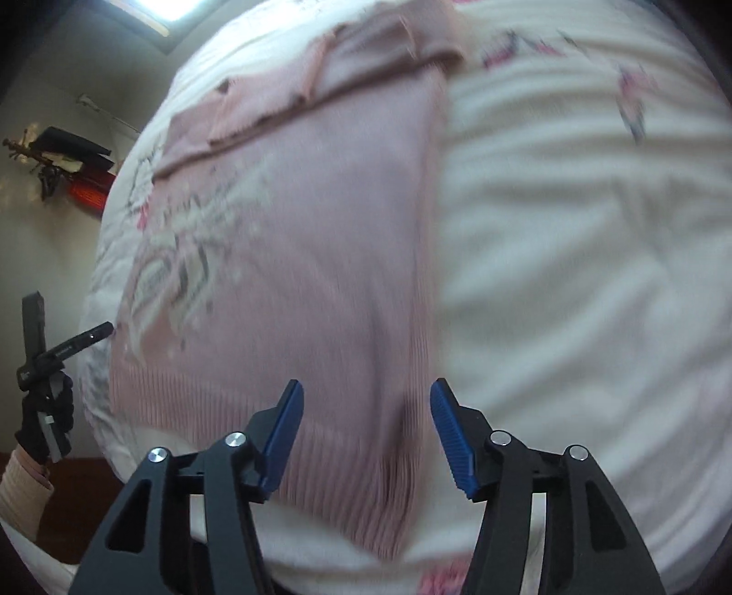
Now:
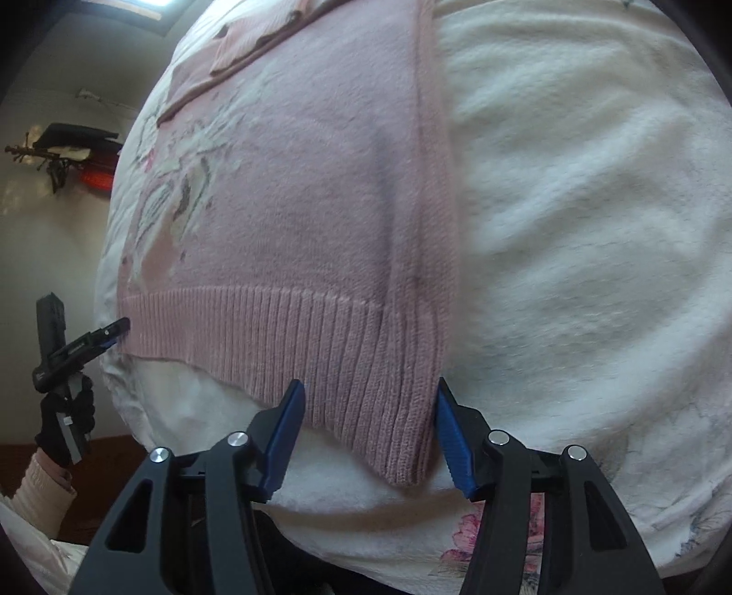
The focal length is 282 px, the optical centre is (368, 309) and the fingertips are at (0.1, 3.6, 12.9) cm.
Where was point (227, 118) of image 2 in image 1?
[225, 210]
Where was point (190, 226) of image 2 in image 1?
[189, 318]
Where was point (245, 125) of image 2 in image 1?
[245, 232]
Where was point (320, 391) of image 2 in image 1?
[318, 492]
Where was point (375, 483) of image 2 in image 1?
[360, 553]
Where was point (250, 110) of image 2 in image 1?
[249, 214]
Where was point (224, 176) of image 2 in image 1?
[224, 282]
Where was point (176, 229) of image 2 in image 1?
[175, 314]
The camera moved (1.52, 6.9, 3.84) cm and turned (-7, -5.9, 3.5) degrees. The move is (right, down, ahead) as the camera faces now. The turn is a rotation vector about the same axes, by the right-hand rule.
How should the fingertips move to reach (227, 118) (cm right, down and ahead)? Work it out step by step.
Match in image 1: (225, 210)
Lens distortion: too large to triangulate
Estimated depth ≈ 20.0 cm
Right of the camera ≈ -13.6 cm
Down from the camera ≈ -18.5 cm
From the fingertips = (right, down, depth) − fingertips = (-13.6, -18.5, 20.0) − (0.1, 3.6, 12.9) = (-13.7, -22.1, 7.1) cm
Would the fingertips close on that exact spot? no
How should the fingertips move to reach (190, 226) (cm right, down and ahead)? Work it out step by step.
Match in image 1: (189, 318)
Lens distortion: too large to triangulate
Estimated depth ≈ 21.9 cm
Right of the camera ≈ -16.8 cm
Down from the camera ≈ -7.8 cm
From the fingertips = (right, down, depth) − fingertips = (-16.8, -7.8, 21.9) − (0.1, 3.6, 12.9) = (-16.9, -11.4, 9.0) cm
Would the fingertips close on that exact spot? no
